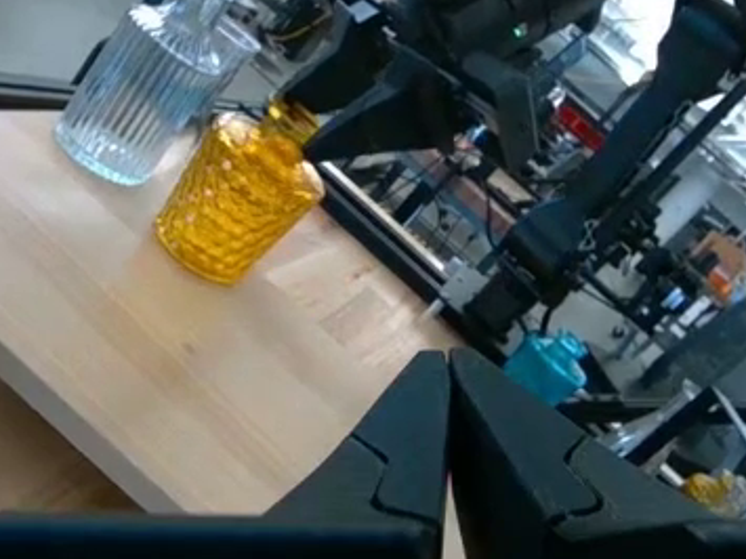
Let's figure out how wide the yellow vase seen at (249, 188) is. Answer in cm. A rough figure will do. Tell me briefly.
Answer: Looks like 7cm.
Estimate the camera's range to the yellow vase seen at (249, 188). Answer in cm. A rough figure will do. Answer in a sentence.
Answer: I'd estimate 36cm.
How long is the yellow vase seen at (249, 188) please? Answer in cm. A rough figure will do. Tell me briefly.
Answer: Estimated 11cm.
